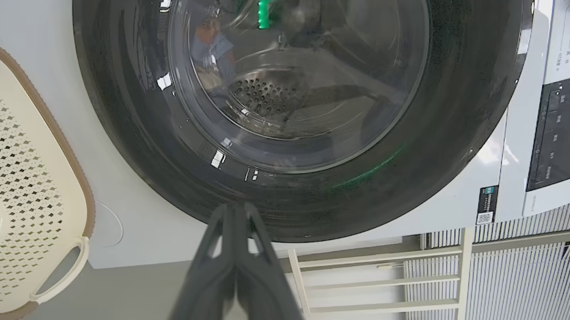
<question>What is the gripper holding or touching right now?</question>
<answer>The gripper does not appear to be holding anything.</answer>
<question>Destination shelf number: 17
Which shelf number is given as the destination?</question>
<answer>The destination is shelf number 17.</answer>
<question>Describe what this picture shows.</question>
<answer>A gripper is in front of a white front-loading washing machine with a round, dark-rimmed glass door, with a cream-coloured perforated basket on the left and a pale rack at the lower right.</answer>
<question>How far off is the control panel near <562, 127> from whoever took this picture? Tell me briefly.</question>
<answer>Roughly 16.8 in.</answer>
